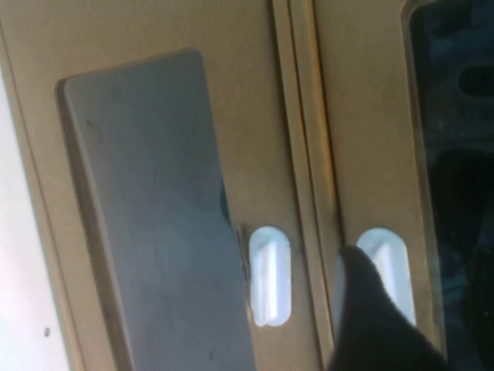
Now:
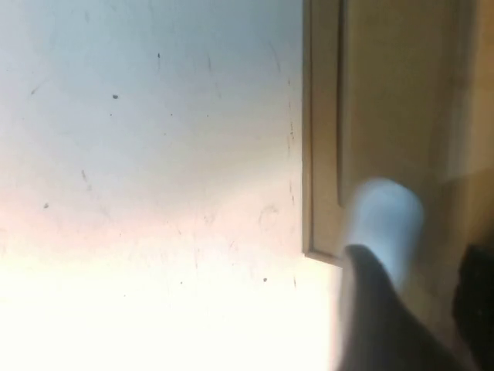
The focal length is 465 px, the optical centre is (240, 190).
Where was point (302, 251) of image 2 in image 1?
out of view
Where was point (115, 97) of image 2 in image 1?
out of view
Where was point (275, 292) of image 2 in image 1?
out of view
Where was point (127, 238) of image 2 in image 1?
out of view
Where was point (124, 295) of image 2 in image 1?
out of view
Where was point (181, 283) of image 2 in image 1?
out of view
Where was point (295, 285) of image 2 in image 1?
out of view
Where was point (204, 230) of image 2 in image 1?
out of view
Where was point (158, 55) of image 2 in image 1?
out of view
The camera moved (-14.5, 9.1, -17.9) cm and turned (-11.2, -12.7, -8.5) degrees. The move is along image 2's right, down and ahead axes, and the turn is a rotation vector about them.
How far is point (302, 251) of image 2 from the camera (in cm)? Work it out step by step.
Match in image 1: out of view, so can't triangulate
Depth ~ 41.7 cm
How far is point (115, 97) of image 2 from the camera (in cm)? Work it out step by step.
Match in image 1: out of view, so can't triangulate
Depth ~ 25.1 cm
